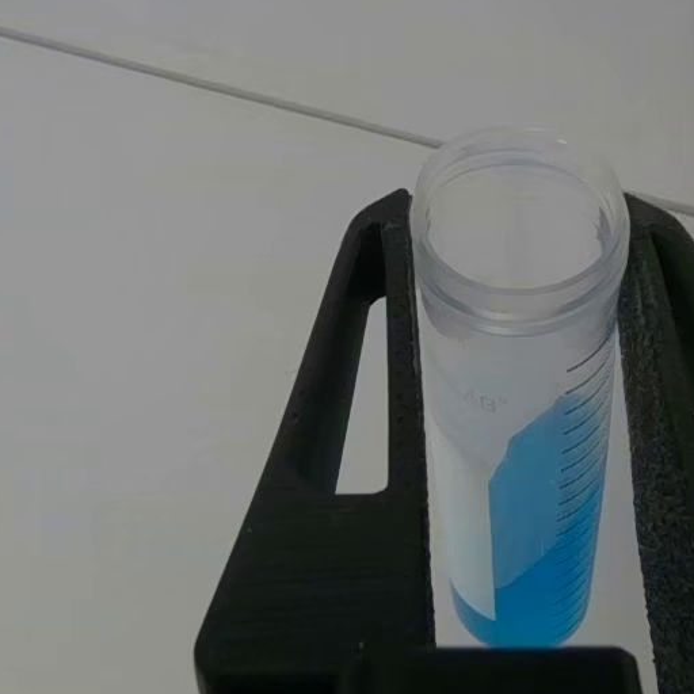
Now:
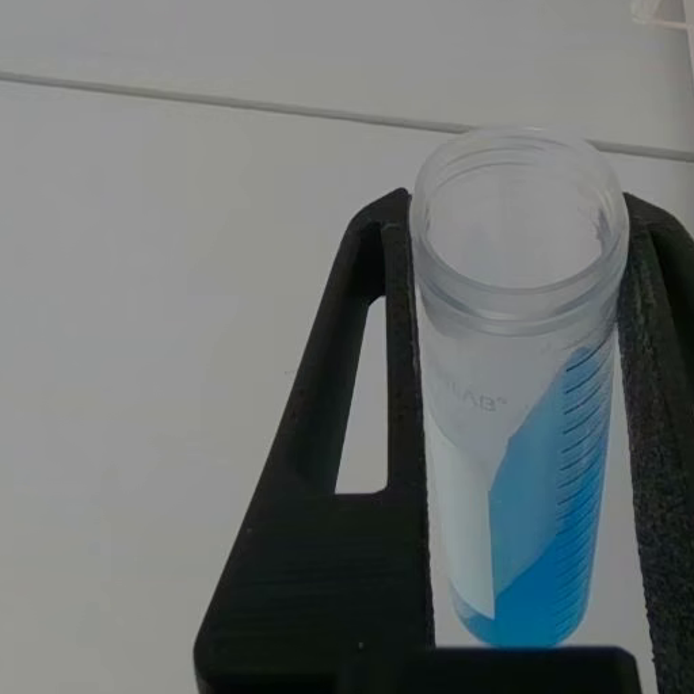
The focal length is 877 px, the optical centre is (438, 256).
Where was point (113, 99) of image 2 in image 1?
[191, 92]
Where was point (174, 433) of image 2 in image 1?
[223, 427]
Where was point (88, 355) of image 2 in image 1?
[147, 341]
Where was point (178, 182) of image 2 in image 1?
[247, 182]
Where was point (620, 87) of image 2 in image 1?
[668, 145]
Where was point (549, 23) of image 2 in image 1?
[608, 75]
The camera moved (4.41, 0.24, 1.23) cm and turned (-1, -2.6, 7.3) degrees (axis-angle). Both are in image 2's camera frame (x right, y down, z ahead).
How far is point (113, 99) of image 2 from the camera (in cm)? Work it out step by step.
Match in image 1: (191, 92)
Lens distortion: small
Without the rotation = (191, 92) rotated by (1, 2.6, -7.3) degrees = (213, 108)
Shift in x = 213 - 113 = 100 px
Pixels from centre = 213 - 438 = -225 px
Depth = (focal length * move right - pixels from centre * move ahead) / shift = (877 * 4.41 - (-225) * 1.23) / 100 = (3867.57 - (-276.75)) / 100 = 4144.32 / 100 = 41.4 cm
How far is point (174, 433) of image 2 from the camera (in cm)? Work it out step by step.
Match in image 1: (223, 427)
Lens distortion: small
Without the rotation = (223, 427) rotated by (1, 2.6, -7.3) degrees = (287, 433)
Shift in x = 287 - 174 = 113 px
Pixels from centre = 287 - 438 = -151 px
Depth = (focal length * move right - pixels from centre * move ahead) / shift = (877 * 4.41 - (-151) * 1.23) / 113 = (3867.57 - (-185.73)) / 113 = 4053.3 / 113 = 35.9 cm
